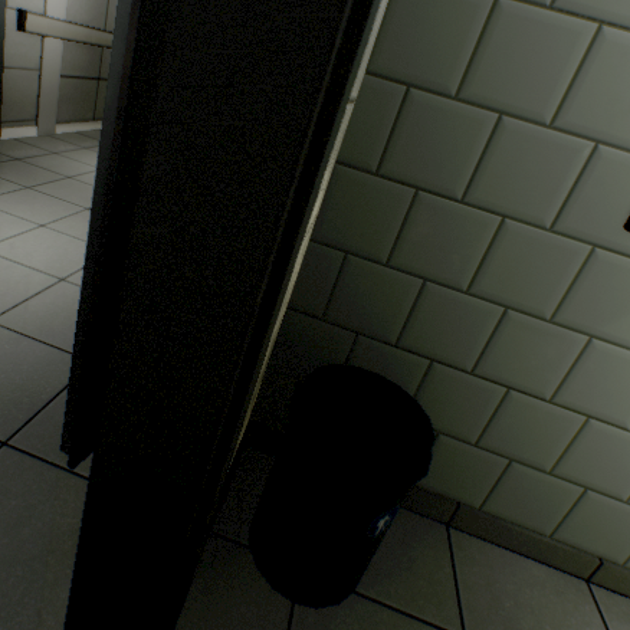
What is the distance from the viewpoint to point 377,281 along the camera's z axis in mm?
1461

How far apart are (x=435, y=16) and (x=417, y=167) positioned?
1.24 feet

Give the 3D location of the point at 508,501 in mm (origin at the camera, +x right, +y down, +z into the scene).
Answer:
(659, 630, 1752)

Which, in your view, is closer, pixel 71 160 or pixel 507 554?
pixel 507 554

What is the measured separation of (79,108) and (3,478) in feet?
16.2

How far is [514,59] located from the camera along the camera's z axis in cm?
116

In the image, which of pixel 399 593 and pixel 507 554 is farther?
pixel 507 554

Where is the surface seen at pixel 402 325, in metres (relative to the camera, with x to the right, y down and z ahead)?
(0.27, 0.02, 1.52)

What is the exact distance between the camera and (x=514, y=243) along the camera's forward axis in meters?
1.36

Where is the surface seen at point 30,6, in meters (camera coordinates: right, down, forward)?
(-2.57, -2.80, 3.66)

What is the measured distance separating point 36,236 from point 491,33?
260cm

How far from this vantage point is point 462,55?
1164 millimetres

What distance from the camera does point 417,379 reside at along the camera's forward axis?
1.59 metres

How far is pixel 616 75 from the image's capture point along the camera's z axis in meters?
1.15

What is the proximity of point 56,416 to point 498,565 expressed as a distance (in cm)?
161

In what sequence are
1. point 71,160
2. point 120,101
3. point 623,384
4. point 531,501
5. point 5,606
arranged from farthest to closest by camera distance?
point 71,160
point 531,501
point 623,384
point 5,606
point 120,101

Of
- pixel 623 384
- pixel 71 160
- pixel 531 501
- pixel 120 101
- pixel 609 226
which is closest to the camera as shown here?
pixel 120 101

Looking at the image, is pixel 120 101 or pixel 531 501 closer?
pixel 120 101

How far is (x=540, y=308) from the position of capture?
143cm

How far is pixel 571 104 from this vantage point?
1188mm

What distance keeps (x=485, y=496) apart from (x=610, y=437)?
1.47 ft

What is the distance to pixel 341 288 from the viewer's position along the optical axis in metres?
1.49

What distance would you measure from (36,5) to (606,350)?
5026 millimetres
